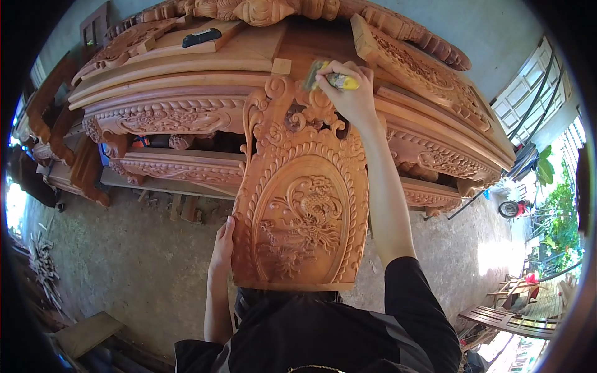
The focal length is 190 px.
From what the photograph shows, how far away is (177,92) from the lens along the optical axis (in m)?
0.429

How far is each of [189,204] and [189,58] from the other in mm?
1284

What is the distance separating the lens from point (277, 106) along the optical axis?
0.401m

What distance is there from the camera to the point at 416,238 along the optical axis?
6.058 feet

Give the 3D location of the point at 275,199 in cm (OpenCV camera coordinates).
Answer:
(-6.2, 2.3, 47.8)

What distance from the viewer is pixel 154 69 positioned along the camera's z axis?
0.353m

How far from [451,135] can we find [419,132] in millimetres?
156

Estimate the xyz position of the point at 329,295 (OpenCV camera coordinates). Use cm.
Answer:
(9.0, 31.7, 51.1)

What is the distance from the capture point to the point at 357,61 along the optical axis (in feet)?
1.723

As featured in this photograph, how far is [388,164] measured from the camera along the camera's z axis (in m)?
0.319

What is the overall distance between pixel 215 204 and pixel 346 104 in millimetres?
1586

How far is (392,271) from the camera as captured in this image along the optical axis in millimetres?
308

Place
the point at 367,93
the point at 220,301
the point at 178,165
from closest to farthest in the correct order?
the point at 367,93 → the point at 220,301 → the point at 178,165

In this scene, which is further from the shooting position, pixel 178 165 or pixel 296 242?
pixel 178 165

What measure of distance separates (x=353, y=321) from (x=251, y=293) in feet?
1.020

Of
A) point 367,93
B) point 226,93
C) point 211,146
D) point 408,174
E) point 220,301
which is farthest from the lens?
point 408,174

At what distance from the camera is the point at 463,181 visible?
0.906 metres

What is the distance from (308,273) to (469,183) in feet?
3.679

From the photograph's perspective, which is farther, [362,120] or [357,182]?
[357,182]

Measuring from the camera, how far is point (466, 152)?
0.593 meters

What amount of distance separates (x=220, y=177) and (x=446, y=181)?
5.297ft

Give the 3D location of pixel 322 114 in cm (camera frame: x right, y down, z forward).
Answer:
(5.3, -17.9, 42.1)
